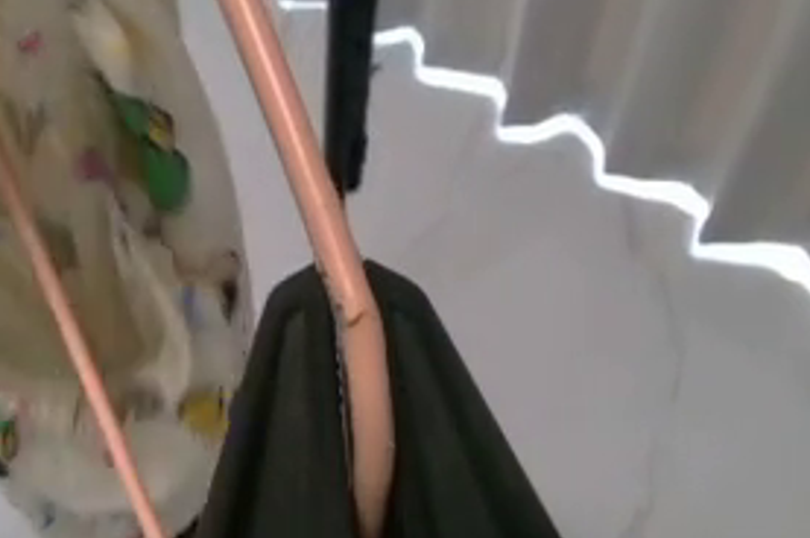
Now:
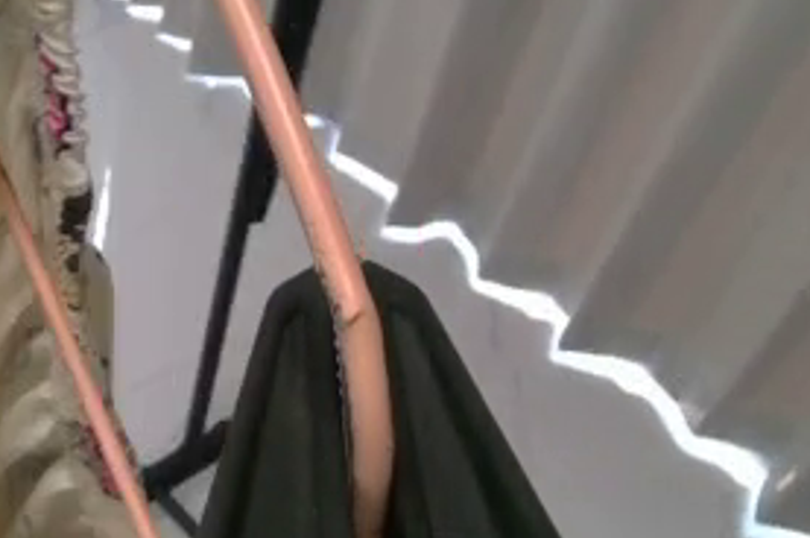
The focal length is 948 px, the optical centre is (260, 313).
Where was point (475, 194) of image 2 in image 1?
[593, 87]
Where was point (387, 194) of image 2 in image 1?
[497, 96]
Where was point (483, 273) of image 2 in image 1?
[610, 168]
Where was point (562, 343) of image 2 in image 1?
[704, 235]
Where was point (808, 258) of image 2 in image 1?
out of view
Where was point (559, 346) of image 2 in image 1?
[701, 238]
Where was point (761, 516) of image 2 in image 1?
out of view
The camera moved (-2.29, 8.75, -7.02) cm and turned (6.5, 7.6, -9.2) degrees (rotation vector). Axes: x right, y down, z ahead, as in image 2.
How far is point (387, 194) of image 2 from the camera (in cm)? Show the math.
Same point in image 1: (497, 96)
Lens distortion: small
With the camera's turn undone = (497, 96) rotated by (-6.5, -7.6, 9.2) degrees = (386, 239)
Parallax in y = 239 - 194 = 45 px
Pixels from centre = 239 - 313 = -74 px
Depth = (focal length * move down - pixels from centre * move ahead) / parallax = (948 * 8.75 - (-74) * (-7.02)) / 45 = (8295 - 519.48) / 45 = 7775.52 / 45 = 172.8 cm
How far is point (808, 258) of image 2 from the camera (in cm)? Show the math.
Same point in image 1: out of view, so can't triangulate
Estimated depth ≈ 119.4 cm
